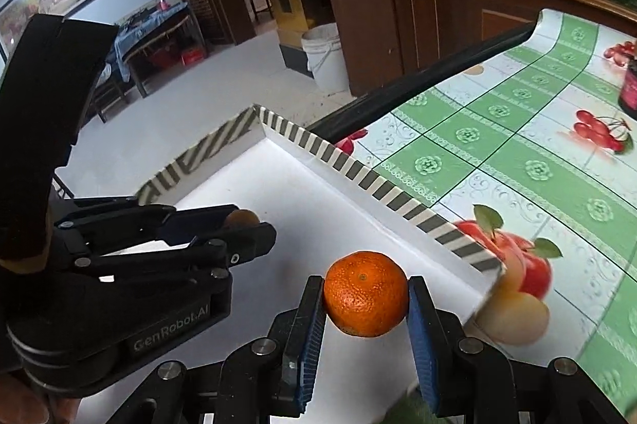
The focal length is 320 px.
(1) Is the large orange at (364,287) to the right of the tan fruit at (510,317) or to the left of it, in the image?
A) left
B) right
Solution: A)
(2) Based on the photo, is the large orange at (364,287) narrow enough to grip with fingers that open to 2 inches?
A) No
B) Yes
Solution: B)
